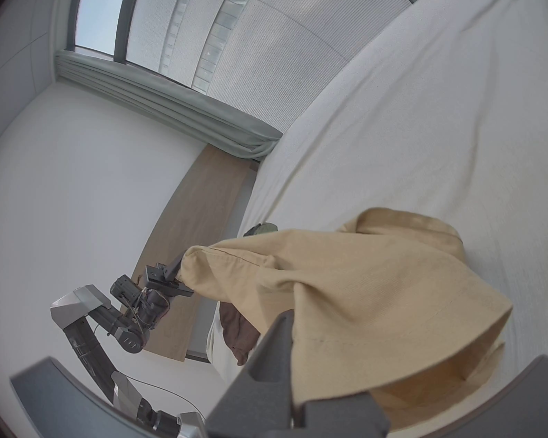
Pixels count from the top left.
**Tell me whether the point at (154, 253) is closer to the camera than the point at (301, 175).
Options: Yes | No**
No

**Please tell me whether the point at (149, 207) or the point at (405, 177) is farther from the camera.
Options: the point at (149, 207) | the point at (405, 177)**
the point at (149, 207)

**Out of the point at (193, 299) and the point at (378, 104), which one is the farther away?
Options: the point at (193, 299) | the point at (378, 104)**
the point at (193, 299)

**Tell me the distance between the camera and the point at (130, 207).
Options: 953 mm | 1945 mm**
953 mm

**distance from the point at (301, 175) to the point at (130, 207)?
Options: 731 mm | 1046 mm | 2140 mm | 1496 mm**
1046 mm

